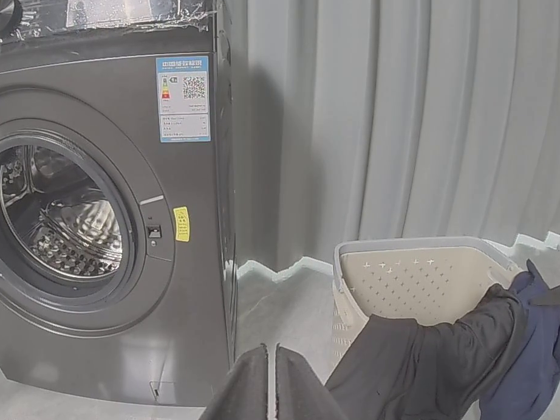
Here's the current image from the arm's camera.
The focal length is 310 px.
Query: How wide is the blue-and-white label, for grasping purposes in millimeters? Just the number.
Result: 68
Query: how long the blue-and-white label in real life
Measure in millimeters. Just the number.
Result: 111
